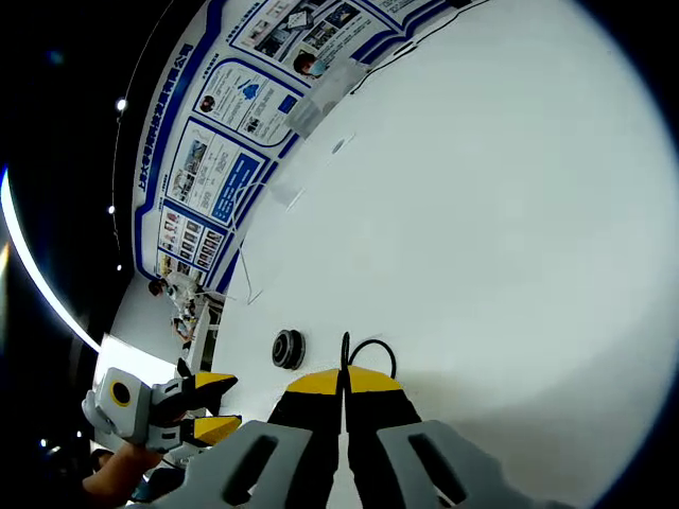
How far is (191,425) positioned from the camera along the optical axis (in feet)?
0.403

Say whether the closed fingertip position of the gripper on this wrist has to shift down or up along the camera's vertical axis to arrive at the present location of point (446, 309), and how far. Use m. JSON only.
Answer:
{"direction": "up", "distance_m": 0.035}

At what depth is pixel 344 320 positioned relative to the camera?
0.186 m

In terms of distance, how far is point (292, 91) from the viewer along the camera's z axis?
5.102ft

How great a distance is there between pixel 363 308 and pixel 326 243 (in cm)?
12.4

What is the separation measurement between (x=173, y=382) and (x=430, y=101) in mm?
462

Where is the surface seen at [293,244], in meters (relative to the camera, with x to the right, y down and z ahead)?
(-0.086, -0.031, 0.375)

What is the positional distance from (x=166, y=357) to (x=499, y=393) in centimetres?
459.8

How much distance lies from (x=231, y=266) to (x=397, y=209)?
3535 mm

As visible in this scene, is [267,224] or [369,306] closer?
[369,306]

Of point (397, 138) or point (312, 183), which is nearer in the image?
point (397, 138)

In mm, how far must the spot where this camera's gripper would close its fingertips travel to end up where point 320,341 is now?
79

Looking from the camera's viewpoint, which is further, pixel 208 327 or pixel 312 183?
pixel 208 327

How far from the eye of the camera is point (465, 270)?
117mm

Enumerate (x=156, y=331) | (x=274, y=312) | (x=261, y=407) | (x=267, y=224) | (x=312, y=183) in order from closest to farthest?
(x=261, y=407) → (x=274, y=312) → (x=312, y=183) → (x=267, y=224) → (x=156, y=331)

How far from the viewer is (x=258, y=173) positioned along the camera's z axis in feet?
7.138

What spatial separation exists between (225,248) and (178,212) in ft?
2.937

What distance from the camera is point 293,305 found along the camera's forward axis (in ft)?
0.909

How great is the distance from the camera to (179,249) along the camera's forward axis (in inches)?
111.86

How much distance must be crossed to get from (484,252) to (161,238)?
3.842 meters

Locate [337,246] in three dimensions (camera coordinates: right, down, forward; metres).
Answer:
(-0.007, -0.018, 0.249)

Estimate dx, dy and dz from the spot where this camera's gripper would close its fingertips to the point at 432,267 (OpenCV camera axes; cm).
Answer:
(5.4, -5.8, 1.3)

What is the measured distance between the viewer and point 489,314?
0.095 m

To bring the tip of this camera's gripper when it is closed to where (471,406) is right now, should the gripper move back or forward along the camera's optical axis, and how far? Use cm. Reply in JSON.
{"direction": "back", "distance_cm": 4.6}

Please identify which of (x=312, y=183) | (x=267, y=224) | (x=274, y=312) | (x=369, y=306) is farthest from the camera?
(x=267, y=224)

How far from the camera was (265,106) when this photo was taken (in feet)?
5.333

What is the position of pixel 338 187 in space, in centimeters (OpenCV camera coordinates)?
(-0.7, -11.4, 32.6)
